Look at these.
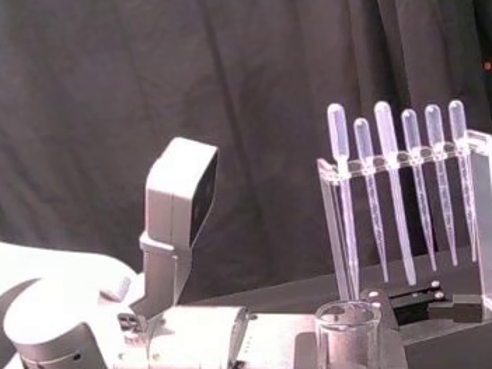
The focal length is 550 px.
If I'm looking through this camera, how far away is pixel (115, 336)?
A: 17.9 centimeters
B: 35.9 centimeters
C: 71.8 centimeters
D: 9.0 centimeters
B
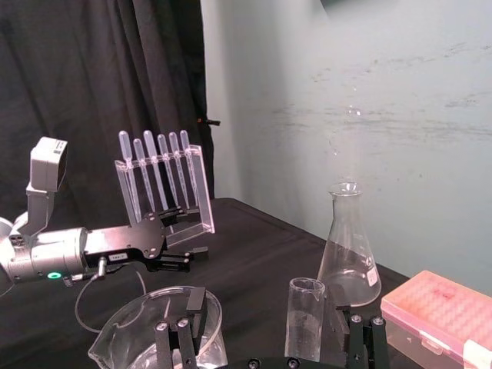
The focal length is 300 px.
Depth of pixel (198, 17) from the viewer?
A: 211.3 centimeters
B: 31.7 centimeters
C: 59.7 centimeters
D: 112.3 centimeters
D
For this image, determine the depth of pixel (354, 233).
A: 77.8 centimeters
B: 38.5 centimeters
B
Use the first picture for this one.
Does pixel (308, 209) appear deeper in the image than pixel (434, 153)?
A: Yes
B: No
A
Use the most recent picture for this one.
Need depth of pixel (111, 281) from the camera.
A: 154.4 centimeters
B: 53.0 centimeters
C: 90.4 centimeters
B
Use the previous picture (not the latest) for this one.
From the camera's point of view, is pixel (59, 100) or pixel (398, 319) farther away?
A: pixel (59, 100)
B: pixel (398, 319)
A
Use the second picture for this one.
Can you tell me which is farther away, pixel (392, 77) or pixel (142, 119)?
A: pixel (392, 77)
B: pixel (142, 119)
B
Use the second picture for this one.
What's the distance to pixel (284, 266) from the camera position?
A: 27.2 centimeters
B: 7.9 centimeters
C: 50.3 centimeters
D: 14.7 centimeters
C
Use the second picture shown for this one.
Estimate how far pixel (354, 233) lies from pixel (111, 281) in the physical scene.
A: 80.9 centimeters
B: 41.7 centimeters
B
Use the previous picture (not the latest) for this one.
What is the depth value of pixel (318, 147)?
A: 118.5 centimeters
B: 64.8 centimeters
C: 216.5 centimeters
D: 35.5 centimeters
A
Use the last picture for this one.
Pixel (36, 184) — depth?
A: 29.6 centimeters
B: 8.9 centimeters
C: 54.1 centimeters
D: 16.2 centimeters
A
